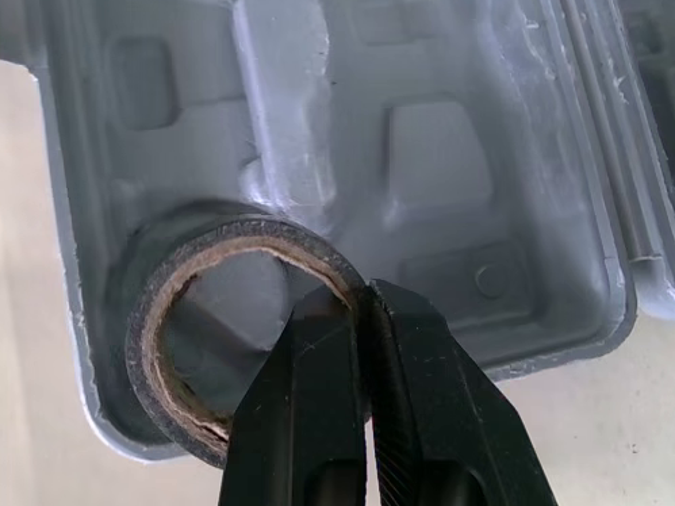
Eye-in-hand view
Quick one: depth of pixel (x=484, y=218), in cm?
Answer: 13.5 cm
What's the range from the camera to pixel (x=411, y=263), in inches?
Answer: 5.1 in
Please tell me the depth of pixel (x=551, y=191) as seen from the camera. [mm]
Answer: 135 mm
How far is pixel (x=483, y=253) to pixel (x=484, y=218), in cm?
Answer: 0.9 cm
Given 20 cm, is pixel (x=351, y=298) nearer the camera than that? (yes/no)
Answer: yes
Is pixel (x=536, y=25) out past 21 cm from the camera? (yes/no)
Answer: no
